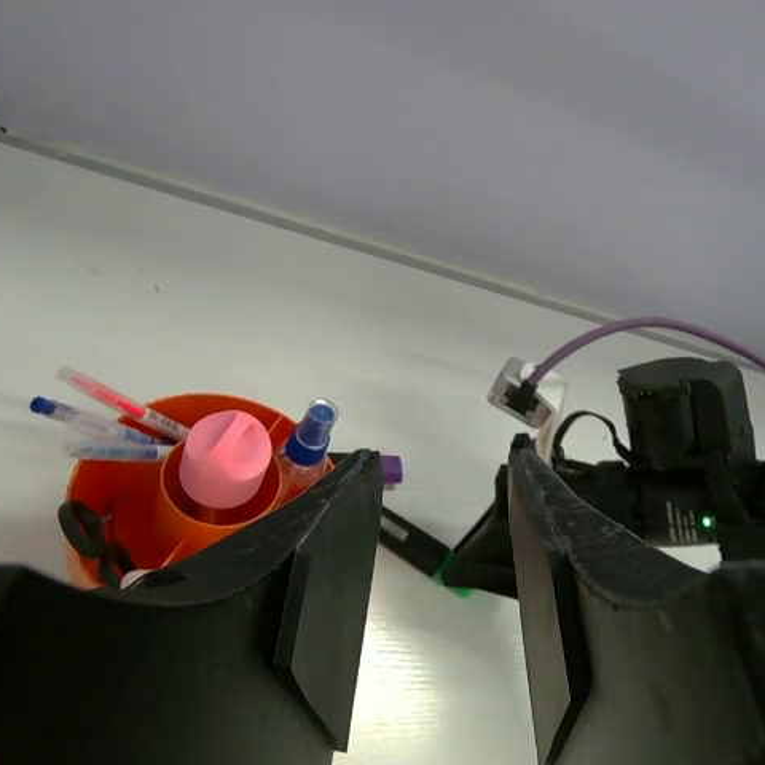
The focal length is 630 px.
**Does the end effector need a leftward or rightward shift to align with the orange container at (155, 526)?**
left

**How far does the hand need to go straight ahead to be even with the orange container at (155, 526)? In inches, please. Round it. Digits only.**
3

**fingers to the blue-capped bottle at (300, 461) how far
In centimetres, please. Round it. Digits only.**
23

